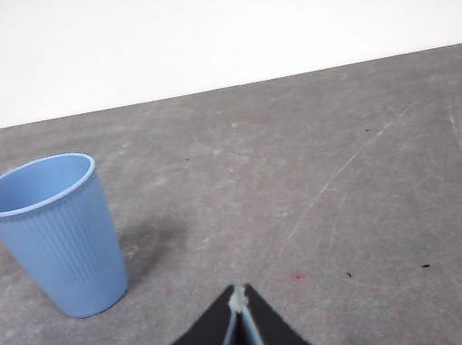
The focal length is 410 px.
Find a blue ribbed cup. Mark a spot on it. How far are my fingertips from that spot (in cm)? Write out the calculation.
Where the fingertips would meet: at (239, 294), depth ≈ 13.4 cm
Blue ribbed cup: at (45, 210), depth ≈ 25.1 cm
Forward = object depth - fingertip depth = 25.1 - 13.4 = 11.7 cm
Right of the fingertips ≈ -11.8 cm
Down from the fingertips ≈ -2.9 cm
Straight-line distance = √(forward² + right² + down²) = √(11.7² + (-11.8)² + (-2.9)²) = 16.9 cm
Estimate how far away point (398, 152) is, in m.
0.417
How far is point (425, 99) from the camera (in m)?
0.512
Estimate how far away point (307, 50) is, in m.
0.692
